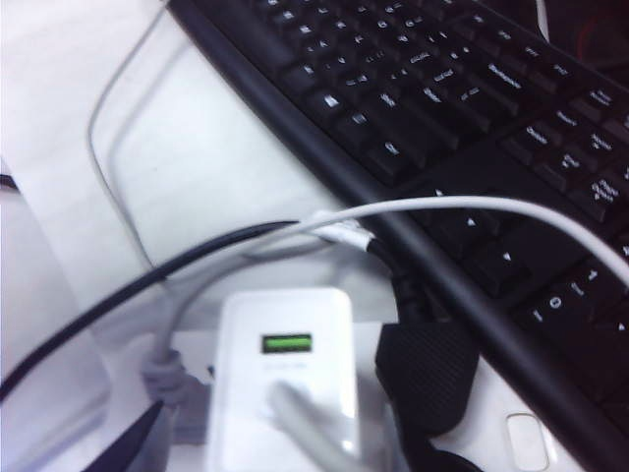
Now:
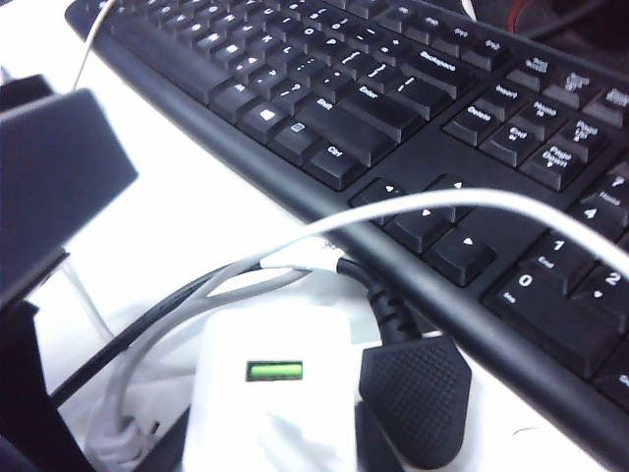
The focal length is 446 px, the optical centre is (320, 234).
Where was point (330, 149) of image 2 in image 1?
[387, 146]
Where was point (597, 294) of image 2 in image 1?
[620, 327]
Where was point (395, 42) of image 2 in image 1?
[465, 50]
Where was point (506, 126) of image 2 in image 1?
[561, 152]
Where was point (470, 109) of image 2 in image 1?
[528, 130]
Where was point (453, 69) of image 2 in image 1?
[518, 87]
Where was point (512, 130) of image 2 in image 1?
[566, 157]
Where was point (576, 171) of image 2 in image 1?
[620, 208]
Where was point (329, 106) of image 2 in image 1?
[392, 103]
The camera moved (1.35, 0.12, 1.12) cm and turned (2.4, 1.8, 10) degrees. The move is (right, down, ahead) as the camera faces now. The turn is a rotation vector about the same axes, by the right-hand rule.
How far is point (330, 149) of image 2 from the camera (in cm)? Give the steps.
Same point in image 1: (387, 146)
Lens distortion: small
Corrected for the turn = (387, 146) rotated by (-2.4, -1.8, -10) degrees = (358, 157)
Parallax in x = 358 − 330 = 28 px
Pixels from centre = 358 − 320 = 38 px
Depth = (focal length × move right − pixels from centre × move ahead) / parallax = (446 × 1.35 − 38 × 1.12) / 28 = (602.1 − 42.56) / 28 = 559.54 / 28 = 20.0 cm
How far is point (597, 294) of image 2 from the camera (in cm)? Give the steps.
Same point in image 1: (620, 327)
Lens distortion: small
Corrected for the turn = (620, 327) rotated by (-2.4, -1.8, -10) degrees = (615, 293)
Parallax in x = 615 − 597 = 18 px
Pixels from centre = 615 − 320 = 295 px
Depth = (focal length × move right − pixels from centre × move ahead) / parallax = (446 × 1.35 − 295 × 1.12) / 18 = (602.1 − 330.4) / 18 = 271.7 / 18 = 15.1 cm
